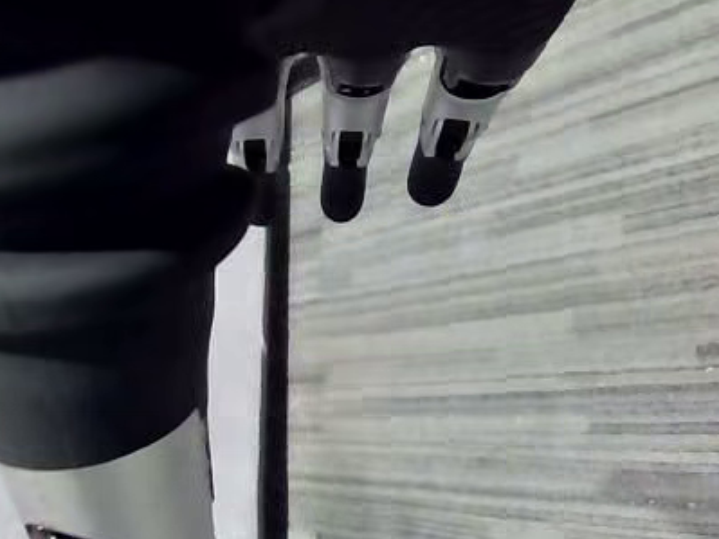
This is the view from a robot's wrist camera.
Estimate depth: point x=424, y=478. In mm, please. 651
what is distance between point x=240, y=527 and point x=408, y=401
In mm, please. 278
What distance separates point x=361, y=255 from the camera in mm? 785
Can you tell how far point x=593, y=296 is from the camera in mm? 608
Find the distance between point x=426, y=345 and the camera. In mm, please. 696
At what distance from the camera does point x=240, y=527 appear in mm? 681
